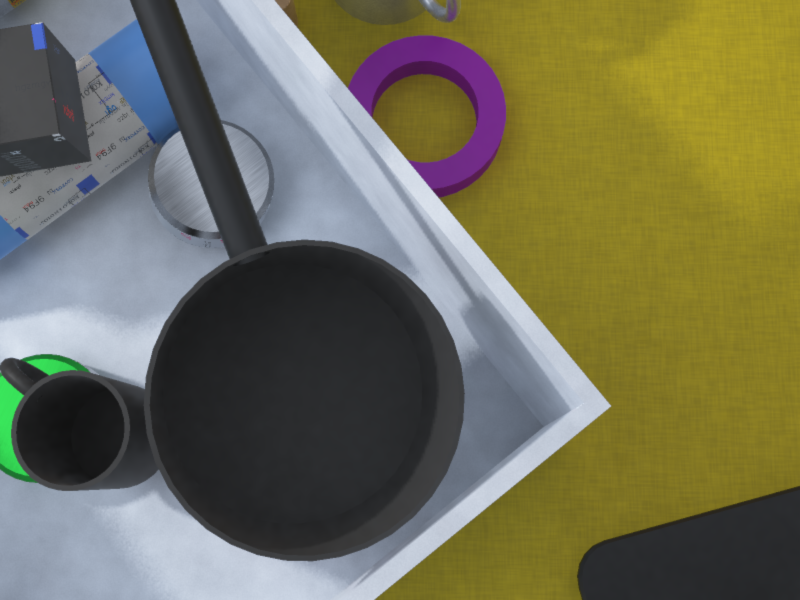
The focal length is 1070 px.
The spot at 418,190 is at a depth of 59.6cm.
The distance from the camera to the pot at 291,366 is 65.8cm.
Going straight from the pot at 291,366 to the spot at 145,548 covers 17.6cm.
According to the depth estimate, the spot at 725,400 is 74.3cm from the camera.
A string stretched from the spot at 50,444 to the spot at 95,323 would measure 11.8cm.
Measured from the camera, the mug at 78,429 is 69.7cm away.
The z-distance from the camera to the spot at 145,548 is 72.1cm.
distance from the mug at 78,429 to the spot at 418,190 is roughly 28.2cm
